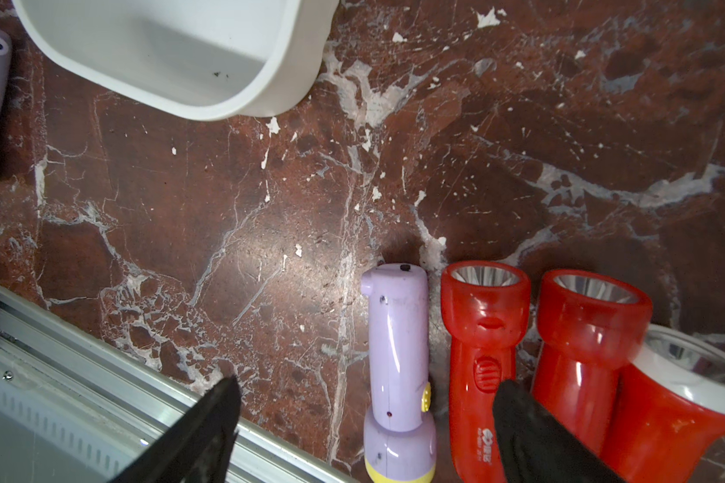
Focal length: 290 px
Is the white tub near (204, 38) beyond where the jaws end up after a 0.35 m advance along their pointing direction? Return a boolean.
False
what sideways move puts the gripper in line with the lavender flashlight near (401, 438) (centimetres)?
2.2 cm right
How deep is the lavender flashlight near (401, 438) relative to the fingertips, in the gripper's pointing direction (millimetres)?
40 mm
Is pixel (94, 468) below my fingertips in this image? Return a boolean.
True
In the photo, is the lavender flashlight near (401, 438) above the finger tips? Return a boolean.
False
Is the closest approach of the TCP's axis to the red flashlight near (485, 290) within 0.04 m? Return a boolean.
False
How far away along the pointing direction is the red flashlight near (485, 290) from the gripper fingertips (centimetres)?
5.5 cm
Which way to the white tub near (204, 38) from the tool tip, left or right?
Left
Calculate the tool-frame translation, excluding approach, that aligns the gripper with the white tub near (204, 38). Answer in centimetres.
11.0 cm left, 10.4 cm up
